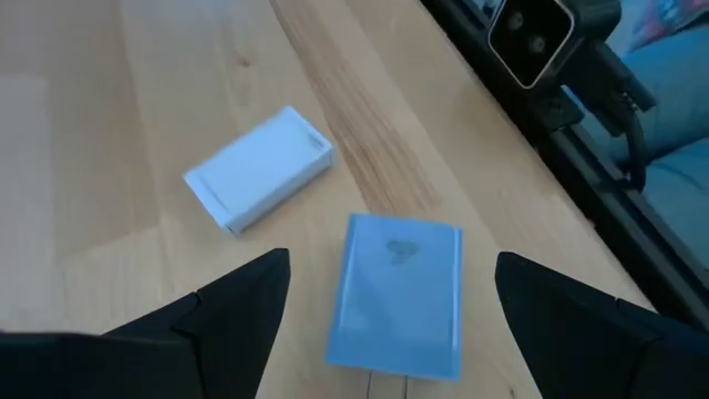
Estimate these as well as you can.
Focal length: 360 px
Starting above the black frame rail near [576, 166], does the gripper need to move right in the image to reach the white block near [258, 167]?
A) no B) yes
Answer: A
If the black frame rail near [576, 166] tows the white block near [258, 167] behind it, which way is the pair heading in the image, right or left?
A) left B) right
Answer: B
